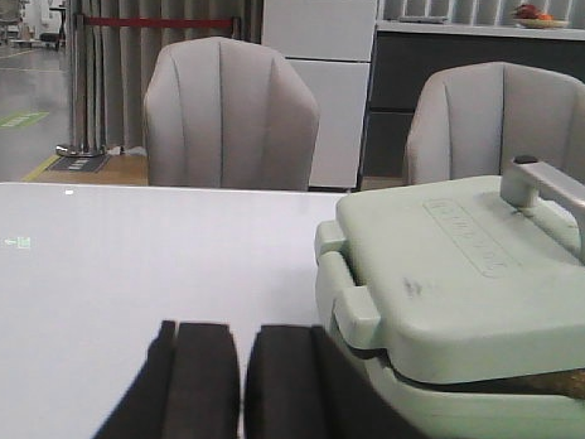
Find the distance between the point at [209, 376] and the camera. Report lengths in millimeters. 96 mm
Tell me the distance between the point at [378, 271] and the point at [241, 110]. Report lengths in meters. 1.389 m
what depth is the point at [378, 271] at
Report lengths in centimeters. 43.4 cm
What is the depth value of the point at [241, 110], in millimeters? 1763 mm
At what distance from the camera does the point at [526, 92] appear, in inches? 56.3 in
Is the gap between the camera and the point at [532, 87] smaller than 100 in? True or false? True
